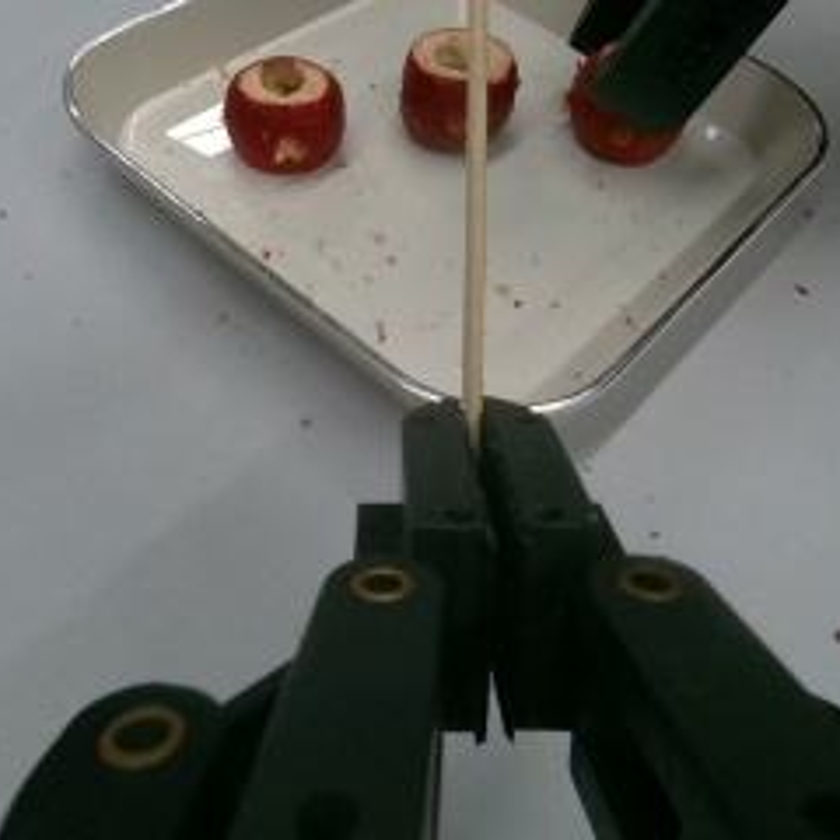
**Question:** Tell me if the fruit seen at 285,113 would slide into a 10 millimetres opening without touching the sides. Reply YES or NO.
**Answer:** NO

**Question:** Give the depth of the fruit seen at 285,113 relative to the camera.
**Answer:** About 175 millimetres

